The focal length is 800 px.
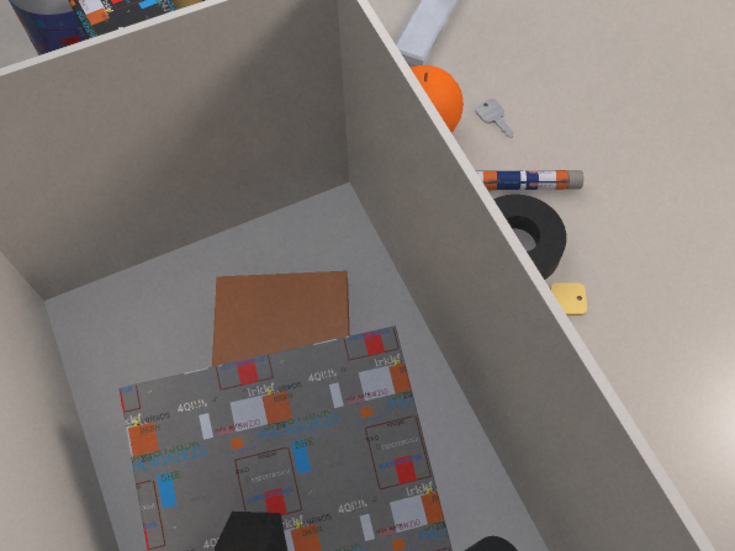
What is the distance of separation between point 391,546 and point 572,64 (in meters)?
0.450

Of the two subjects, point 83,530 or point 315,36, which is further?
point 315,36

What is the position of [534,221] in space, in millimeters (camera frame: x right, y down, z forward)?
(127, -41, 603)

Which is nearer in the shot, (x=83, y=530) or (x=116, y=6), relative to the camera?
(x=83, y=530)

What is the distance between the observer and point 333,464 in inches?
18.27

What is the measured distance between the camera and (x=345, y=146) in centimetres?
59.9

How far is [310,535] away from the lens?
1.487ft

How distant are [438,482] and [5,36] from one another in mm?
551

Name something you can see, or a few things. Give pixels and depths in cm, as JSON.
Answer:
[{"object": "cube", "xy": [252, 544], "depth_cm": 41.1}, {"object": "key", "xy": [570, 297], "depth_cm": 59.0}, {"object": "box", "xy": [291, 459], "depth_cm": 46.2}, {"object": "marker", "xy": [532, 179], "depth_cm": 62.6}]

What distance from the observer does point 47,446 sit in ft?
1.482

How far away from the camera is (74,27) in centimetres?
54.4

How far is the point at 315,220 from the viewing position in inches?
24.64

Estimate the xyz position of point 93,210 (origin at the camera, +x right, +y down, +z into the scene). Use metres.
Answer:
(-0.184, -0.044, 0.535)

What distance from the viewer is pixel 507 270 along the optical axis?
0.380 m

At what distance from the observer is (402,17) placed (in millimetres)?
727

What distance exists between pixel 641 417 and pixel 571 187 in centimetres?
18.8

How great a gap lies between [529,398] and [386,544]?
0.396ft

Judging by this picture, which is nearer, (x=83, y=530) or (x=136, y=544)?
(x=83, y=530)
